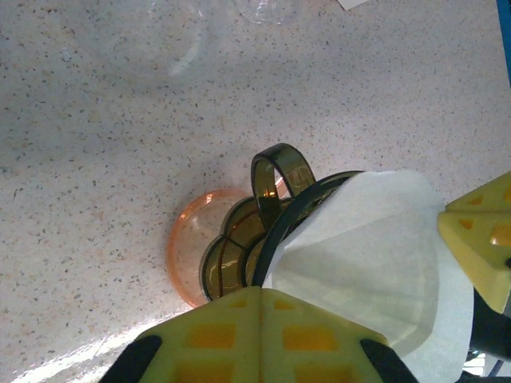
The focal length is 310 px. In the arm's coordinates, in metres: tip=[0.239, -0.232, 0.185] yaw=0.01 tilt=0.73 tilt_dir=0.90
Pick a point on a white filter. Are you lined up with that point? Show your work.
White filter: pixel (370, 259)
Where the gripper would land if it went straight down: (152, 248)
Gap right in the image ~ 0.072 m
Gap up in the image ~ 0.005 m (as if seen from straight overhead; perspective puts the point's pixel below the landing spot)
Image right, in the arm's axes = (cos(yaw), sin(yaw)) = (cos(0.01), sin(0.01)) = (1.000, 0.010)
Image up, in the arm's axes = (-sin(yaw), cos(yaw)) = (-0.010, 1.000)
Move = gap right * image right + gap up * image up = 0.072 * (1.000, 0.010) + 0.005 * (-0.010, 1.000) = (0.072, 0.006) m
New position = tip + move = (0.239, -0.232) + (0.072, 0.006) = (0.311, -0.226) m
Distance to move = sqrt(0.072**2 + 0.006**2) = 0.072 m
Lined up (within 0.02 m)? 0.072 >= 0.02, so no
